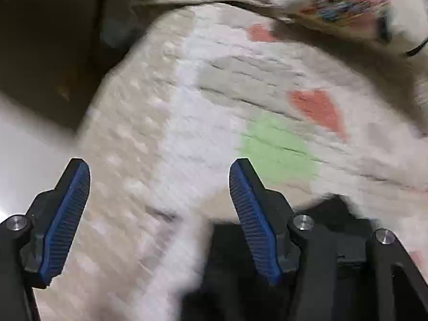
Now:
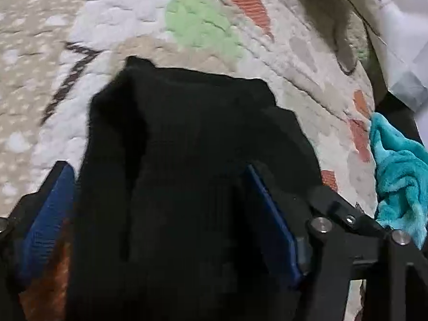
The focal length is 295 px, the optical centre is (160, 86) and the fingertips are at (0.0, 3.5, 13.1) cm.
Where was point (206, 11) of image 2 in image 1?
[279, 136]
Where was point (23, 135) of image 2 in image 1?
[121, 300]
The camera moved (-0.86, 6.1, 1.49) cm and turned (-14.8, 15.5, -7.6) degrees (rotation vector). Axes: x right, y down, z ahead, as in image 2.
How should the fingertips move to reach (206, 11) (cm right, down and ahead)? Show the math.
Match in image 1: (279, 136)
Lens distortion: too large to triangulate
Depth by eye ≈ 28.9 cm
Right of the camera ≈ 4.7 cm
Down from the camera ≈ -7.6 cm
From the fingertips = (right, down, depth) − fingertips = (4.7, -7.6, 28.9) − (0.0, 3.5, 13.1) = (4.7, -11.1, 15.8) cm
Would closing now pinch that exact spot? no
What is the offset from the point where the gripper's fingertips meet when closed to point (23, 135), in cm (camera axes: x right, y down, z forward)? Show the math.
Match in image 1: (121, 300)
Lens distortion: too large to triangulate
Depth by eye ≈ 15.3 cm
Right of the camera ≈ -7.7 cm
Down from the camera ≈ 2.8 cm
From the fingertips = (right, down, depth) − fingertips = (-7.7, 2.8, 15.3) − (0.0, 3.5, 13.1) = (-7.7, -0.7, 2.2) cm
Would closing now pinch that exact spot? no
